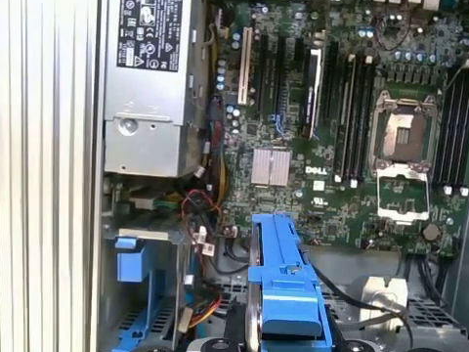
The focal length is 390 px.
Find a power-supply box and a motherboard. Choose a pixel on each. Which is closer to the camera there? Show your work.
Power-supply box: pixel (151, 72), depth ≈ 31.8 cm
Motherboard: pixel (365, 110), depth ≈ 46.5 cm
Compare the depths: 31.8 < 46.5
Closer: power-supply box
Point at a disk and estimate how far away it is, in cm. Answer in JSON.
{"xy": [287, 306], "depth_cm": 11.5}
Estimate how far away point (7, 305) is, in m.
0.534
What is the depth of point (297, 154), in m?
0.475
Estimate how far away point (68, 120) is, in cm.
50.2
